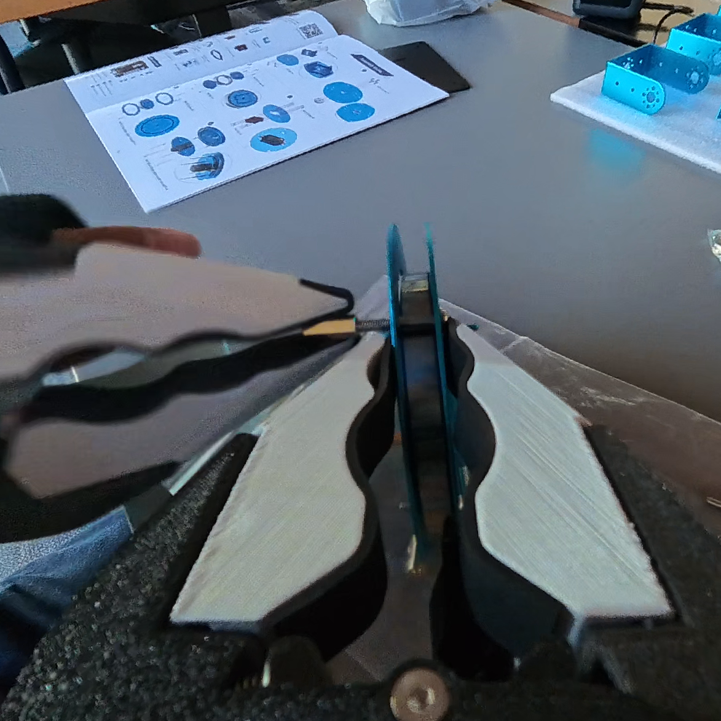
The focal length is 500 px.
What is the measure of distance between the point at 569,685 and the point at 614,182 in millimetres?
381

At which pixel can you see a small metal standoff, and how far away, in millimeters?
[330,328], 145 millimeters

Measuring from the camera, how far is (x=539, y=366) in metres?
0.254

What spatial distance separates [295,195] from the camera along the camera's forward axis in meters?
0.395

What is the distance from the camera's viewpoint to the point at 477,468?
102mm

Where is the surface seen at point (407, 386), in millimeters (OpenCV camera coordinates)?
(13, 7, 125)

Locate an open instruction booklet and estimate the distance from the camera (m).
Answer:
(251, 106), 0.499 m

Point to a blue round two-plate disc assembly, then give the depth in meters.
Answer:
[410, 278], 0.140 meters

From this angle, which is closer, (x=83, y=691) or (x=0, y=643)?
(x=83, y=691)

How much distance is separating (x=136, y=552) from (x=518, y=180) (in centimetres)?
37.0

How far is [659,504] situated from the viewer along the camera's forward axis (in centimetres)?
7.2

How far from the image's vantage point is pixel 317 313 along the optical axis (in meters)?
0.140

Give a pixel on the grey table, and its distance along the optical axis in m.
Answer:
[538, 201], 0.347 m

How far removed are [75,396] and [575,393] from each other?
20.9 centimetres

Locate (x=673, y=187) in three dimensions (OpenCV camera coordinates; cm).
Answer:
(22.8, -12.5, 33.5)

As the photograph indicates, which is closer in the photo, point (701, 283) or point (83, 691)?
point (83, 691)

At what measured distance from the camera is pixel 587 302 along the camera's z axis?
0.279m

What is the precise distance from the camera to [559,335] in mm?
266

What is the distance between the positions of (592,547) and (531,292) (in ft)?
0.803

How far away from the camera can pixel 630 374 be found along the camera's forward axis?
24.2 cm
